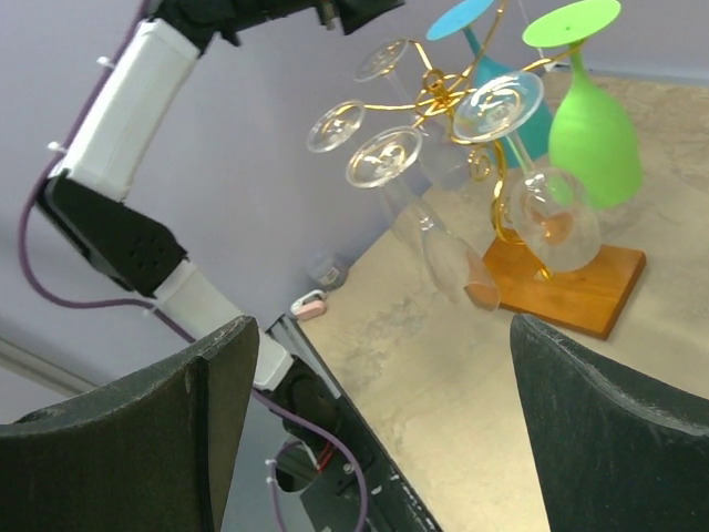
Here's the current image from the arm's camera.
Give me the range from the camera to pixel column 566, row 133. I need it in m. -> 0.424 m or so.
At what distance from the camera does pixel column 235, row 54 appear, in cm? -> Its depth is about 73.4 cm.
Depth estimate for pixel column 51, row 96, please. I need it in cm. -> Roughly 65.8 cm.
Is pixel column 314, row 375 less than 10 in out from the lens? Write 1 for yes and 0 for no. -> 0
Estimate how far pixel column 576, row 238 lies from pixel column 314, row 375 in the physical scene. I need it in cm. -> I get 37.3 cm.
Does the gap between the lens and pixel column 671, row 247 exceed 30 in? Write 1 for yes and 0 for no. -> 0
